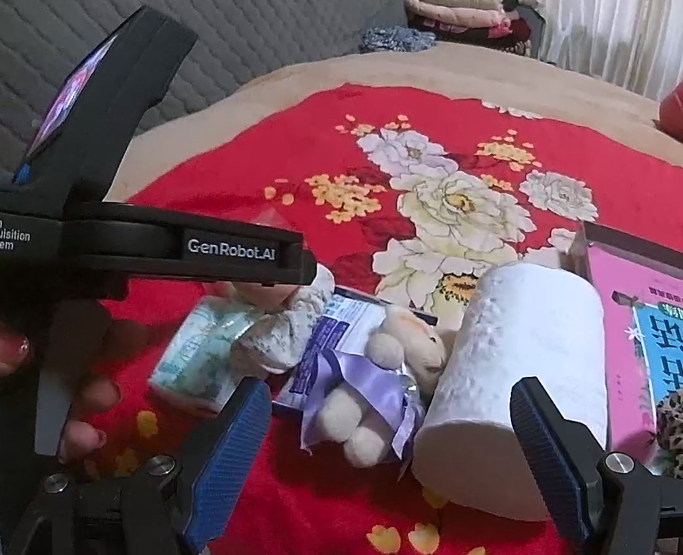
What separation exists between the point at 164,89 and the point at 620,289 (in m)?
0.370

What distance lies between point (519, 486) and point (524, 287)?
0.108 meters

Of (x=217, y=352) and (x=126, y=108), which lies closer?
(x=126, y=108)

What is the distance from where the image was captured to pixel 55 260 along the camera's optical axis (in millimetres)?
89

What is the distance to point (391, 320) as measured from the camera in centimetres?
22.6

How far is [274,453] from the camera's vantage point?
8.13 inches

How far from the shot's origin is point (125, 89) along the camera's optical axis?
10.6cm

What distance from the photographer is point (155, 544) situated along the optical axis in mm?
55

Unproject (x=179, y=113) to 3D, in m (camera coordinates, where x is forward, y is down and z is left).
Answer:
(0.709, -0.323, 0.333)

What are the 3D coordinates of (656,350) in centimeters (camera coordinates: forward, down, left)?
(24.4, 6.0, -25.0)

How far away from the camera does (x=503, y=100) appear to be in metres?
0.786

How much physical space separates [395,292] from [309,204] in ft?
0.492

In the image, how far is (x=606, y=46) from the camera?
1.946 metres

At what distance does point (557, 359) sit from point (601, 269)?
215 mm

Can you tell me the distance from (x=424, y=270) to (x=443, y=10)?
183.5 cm

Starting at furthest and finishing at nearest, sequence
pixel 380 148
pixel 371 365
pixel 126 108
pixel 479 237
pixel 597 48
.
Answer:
1. pixel 597 48
2. pixel 380 148
3. pixel 479 237
4. pixel 371 365
5. pixel 126 108

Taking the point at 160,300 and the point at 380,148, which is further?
the point at 380,148

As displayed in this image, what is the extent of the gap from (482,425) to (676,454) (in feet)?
0.416

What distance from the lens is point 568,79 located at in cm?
119.0

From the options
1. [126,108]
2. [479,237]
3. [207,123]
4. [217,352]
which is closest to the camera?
[126,108]

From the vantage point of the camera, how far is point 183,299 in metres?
0.295

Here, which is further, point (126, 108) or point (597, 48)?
point (597, 48)

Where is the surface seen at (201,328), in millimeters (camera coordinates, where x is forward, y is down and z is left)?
(251, 33, 93)
